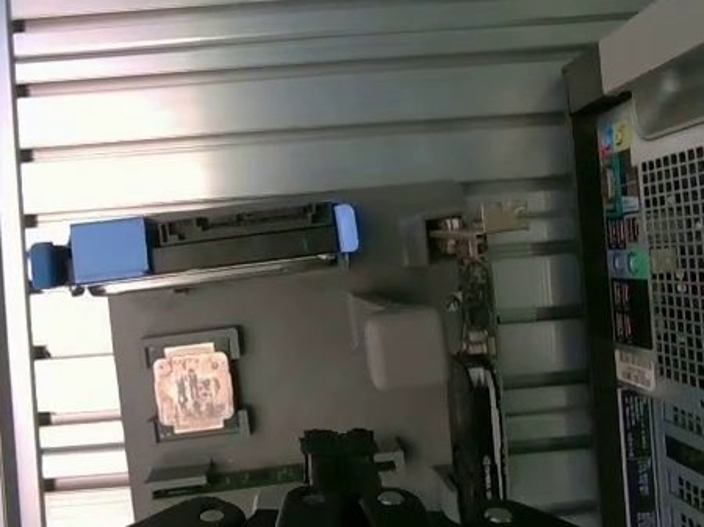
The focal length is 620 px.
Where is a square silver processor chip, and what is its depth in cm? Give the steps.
Pixel: (194, 391)
Endpoints: (187, 346), (199, 430)
Size in the image = sqrt((199 - 187)**2 + (430 - 346)**2) = 85 px
True size ~ 4.8 cm
Depth = focal length * true size / size in the image = 620 * 4.8 / 85 = 35.0 cm
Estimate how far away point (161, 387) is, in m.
0.347
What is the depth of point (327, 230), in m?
0.217
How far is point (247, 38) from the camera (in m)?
0.375
